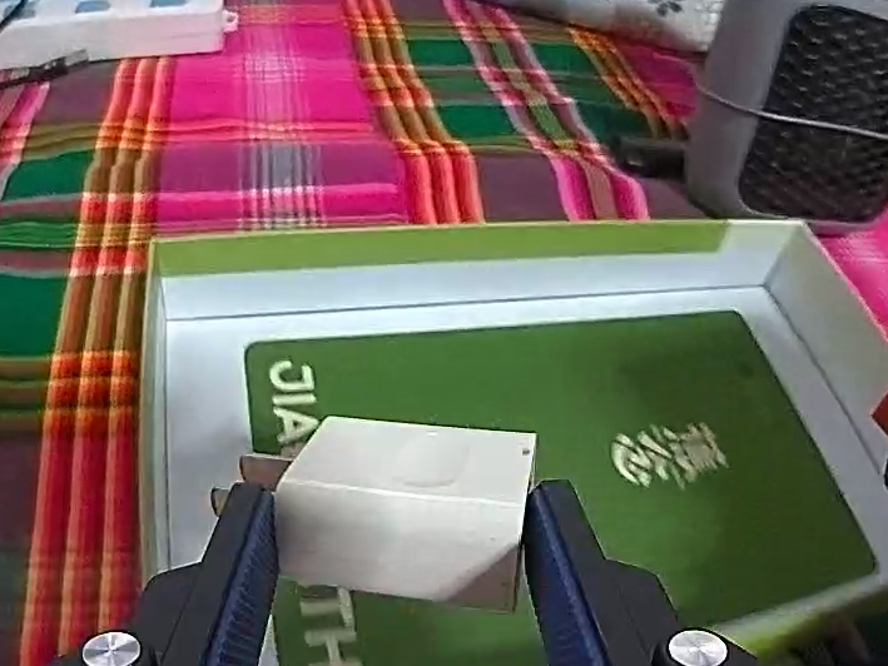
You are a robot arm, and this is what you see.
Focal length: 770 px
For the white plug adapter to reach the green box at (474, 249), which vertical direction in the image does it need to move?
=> Up
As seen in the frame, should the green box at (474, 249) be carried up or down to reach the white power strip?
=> Up
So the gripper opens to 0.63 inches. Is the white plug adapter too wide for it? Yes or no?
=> Yes
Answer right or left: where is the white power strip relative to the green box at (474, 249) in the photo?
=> Left
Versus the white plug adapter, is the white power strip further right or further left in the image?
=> Left
